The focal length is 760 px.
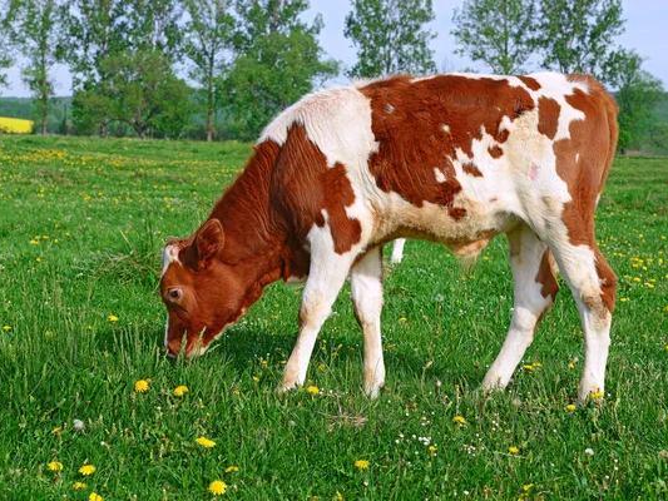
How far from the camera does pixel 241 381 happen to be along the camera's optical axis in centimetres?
488

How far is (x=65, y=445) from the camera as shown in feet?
13.2

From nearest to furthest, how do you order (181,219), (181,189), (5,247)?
(5,247) → (181,219) → (181,189)

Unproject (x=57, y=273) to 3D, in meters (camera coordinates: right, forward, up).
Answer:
(-3.11, 8.56, -0.26)

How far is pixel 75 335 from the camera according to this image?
526 cm

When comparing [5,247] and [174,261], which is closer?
[174,261]

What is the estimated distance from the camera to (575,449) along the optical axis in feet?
13.7

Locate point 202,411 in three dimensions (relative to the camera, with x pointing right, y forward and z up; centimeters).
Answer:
(-75, 437, -92)

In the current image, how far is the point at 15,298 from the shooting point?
7423mm

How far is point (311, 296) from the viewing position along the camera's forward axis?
491 centimetres

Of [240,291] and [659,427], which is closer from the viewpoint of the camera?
[659,427]

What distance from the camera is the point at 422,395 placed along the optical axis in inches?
193

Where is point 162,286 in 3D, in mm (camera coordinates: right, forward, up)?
(-1212, 5386, -252)

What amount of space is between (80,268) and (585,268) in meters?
5.88

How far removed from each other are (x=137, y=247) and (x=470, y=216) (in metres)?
5.16

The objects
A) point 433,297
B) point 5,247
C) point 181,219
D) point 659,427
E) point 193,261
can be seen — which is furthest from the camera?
point 181,219

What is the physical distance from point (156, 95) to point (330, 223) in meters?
73.9

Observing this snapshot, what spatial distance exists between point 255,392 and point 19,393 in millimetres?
1390

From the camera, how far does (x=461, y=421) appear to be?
4.38 metres

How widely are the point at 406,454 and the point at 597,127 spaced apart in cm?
251

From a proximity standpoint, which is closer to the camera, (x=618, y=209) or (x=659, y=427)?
(x=659, y=427)

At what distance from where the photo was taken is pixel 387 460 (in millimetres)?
3908

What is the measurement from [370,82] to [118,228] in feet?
23.6
